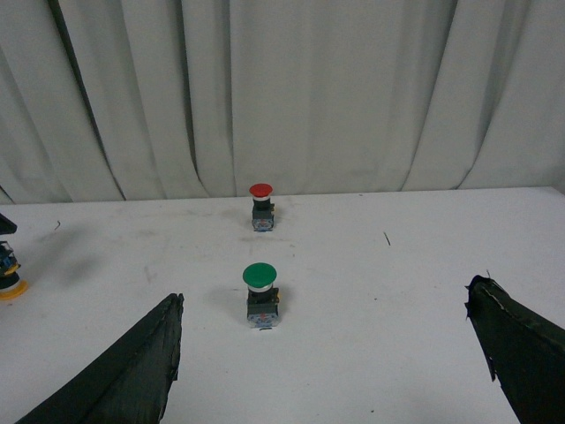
Operator: Is it the case that the spot at pixel <221, 131> is closer to the camera than the spot at pixel <143, 348>?
a) No
b) Yes
Robot: a
Operator: I'm trying to figure out how much farther back the spot at pixel <370, 160> is than the spot at pixel <130, 62>. Any idea?
a) 2.7 centimeters
b) 10.3 centimeters
c) 5.3 centimeters
Robot: b
Operator: Give me the range from the camera to the spot at pixel <428, 309>.
a) 65.9 centimeters
b) 43.9 centimeters
c) 98.9 centimeters
Robot: b
Operator: Between the spot at pixel <383, 141> and the spot at pixel <50, 319>, which is nearer the lens?
a) the spot at pixel <50, 319>
b) the spot at pixel <383, 141>
Robot: a
